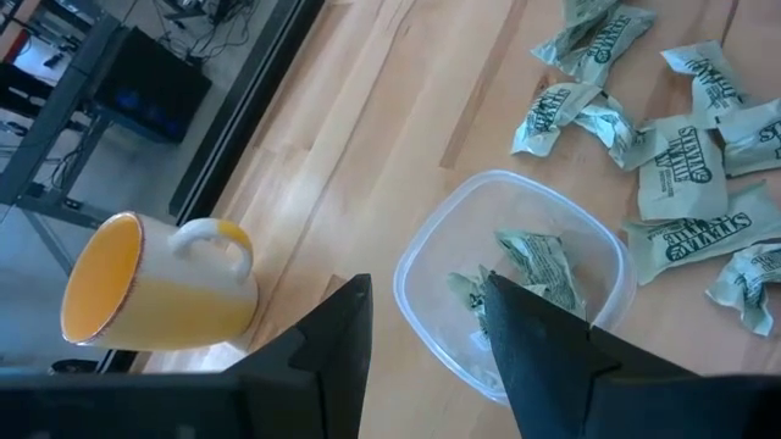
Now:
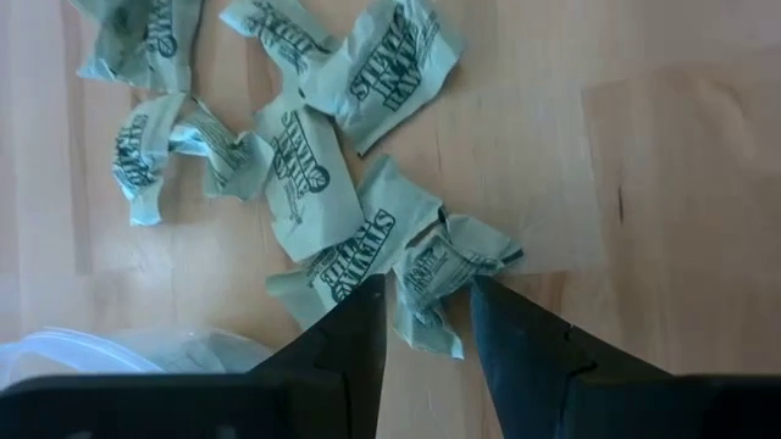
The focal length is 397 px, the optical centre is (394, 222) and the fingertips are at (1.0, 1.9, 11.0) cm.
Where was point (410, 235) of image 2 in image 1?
[758, 238]
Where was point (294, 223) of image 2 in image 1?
[665, 194]
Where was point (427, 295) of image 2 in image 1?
[771, 274]
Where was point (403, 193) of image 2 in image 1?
[766, 210]
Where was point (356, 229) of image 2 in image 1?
[713, 218]
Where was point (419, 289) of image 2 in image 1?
[766, 268]
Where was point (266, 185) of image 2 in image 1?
[643, 166]
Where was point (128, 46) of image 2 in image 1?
[570, 46]
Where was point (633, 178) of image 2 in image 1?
out of view
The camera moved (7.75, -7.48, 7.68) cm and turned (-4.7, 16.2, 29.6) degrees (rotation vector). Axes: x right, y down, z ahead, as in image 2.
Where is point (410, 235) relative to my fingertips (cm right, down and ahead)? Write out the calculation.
In image 1: (758, 238)
Lens distortion: small
Without the rotation = (758, 238) rotated by (4.7, -16.2, -29.6) degrees = (559, 79)
Shift in y = 79 - 235 = -156 px
Pixels from centre = 79 - 222 = -143 px
Depth = (focal length · move down - pixels from centre · move ahead) / shift = (397 · (-7.48) - (-143) · 7.68) / (-156) = (-2969.56 - (-1098.24)) / (-156) = -1871.32 / (-156) = 12.0 cm
Right of the camera = (x - centre x) · depth / focal length = (410 - 394) · 12.0 / 397 = 0.5 cm
Down from the camera = (y - centre y) · depth / focal length = (235 - 222) · 12.0 / 397 = 0.4 cm
Offset = (right, down, depth) - fingertips = (0.5, 0.4, 12.0) - (1.0, 1.9, 11.0) = (-0.5, -1.5, 1.0) cm
Between the fingers? maybe
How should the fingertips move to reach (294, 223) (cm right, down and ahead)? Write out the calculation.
In image 1: (665, 194)
Lens distortion: small
Without the rotation = (665, 194) rotated by (4.7, -16.2, -29.6) degrees = (482, 77)
Shift in x = 482 - 294 = 188 px
Pixels from centre = 482 - 394 = 88 px
Depth = (focal length · move right - pixels from centre · move ahead) / shift = (397 · 7.75 - 88 · 7.68) / 188 = (3076.75 - 675.84) / 188 = 2400.91 / 188 = 12.8 cm
Right of the camera = (x - centre x) · depth / focal length = (294 - 394) · 12.8 / 397 = -3.2 cm
Down from the camera = (y - centre y) · depth / focal length = (223 - 222) · 12.8 / 397 = 0.0 cm
Offset = (right, down, depth) - fingertips = (-3.2, 0.0, 12.8) - (1.0, 1.9, 11.0) = (-4.2, -1.9, 1.8) cm
Between the fingers? no
